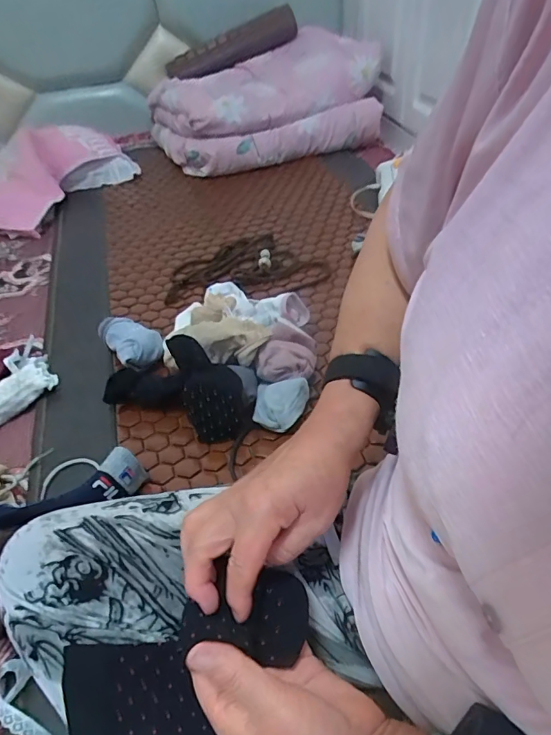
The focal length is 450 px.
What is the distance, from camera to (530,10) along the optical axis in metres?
0.197

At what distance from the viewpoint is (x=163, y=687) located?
0.934 ft

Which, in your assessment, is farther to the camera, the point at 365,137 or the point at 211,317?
the point at 365,137

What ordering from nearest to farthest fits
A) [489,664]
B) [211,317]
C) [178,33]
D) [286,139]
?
[489,664], [211,317], [286,139], [178,33]

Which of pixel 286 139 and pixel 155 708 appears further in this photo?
pixel 286 139

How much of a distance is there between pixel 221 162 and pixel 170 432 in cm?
89.0

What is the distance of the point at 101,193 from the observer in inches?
52.73

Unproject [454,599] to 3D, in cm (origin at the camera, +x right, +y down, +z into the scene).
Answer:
(9.2, 11.9, 20.3)

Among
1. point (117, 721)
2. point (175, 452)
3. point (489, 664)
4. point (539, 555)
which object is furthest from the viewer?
point (175, 452)

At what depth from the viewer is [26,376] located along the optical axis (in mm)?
699

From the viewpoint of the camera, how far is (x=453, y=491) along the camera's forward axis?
174mm

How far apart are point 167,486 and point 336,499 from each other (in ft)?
1.028

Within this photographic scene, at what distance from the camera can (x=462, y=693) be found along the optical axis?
0.212 metres

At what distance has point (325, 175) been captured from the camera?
1254 millimetres

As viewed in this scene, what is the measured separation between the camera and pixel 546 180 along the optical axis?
174mm

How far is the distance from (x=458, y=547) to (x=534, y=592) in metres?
0.039

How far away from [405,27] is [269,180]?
438mm

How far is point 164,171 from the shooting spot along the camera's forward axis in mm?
1414

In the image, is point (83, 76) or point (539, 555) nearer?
point (539, 555)

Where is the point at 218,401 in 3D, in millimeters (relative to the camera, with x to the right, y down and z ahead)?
(-68, 52, 575)

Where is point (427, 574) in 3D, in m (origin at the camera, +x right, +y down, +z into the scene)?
(0.083, 0.114, 0.221)

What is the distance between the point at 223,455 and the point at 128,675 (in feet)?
1.042

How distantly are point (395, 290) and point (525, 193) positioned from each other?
0.189 metres
